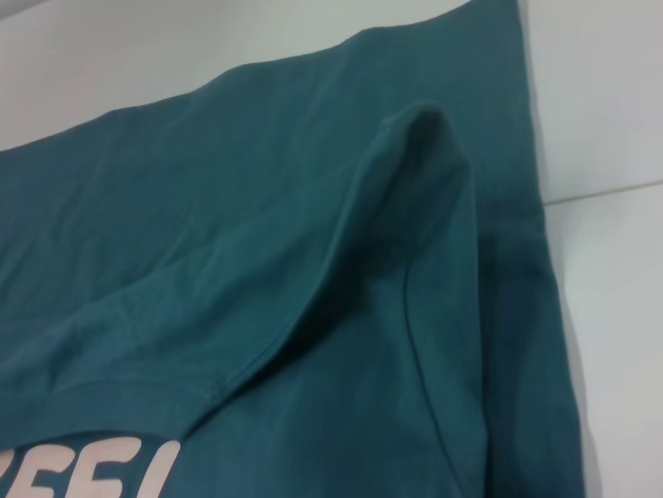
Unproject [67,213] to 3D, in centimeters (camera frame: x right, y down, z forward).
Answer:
(-20.2, -2.7, 49.6)

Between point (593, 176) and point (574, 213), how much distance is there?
0.99 inches

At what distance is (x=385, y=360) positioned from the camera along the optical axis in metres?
0.286

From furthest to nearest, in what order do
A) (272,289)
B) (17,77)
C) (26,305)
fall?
(17,77) → (26,305) → (272,289)

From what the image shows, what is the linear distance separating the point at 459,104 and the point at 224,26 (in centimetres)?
32.2

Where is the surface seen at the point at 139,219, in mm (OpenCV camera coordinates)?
(-135, -21, 451)

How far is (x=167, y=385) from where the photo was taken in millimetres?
329

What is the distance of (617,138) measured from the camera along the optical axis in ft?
1.075

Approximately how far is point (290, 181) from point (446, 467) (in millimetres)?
222

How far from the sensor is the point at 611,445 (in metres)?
0.231

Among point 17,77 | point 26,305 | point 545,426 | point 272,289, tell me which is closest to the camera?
point 545,426

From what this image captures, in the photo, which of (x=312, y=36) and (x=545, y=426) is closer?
(x=545, y=426)

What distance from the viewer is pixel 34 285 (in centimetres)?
44.6

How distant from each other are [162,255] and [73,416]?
0.113m

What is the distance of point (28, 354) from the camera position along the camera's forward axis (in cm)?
39.3

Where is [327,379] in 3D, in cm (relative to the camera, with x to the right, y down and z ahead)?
(-0.2, 6.0, 29.1)

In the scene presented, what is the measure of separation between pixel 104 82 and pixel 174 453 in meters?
0.467

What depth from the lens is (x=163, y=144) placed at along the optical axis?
1.673ft

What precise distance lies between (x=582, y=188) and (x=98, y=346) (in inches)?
10.96

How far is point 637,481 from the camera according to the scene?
0.220 m

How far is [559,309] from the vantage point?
273mm

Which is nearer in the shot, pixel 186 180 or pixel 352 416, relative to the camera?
pixel 352 416
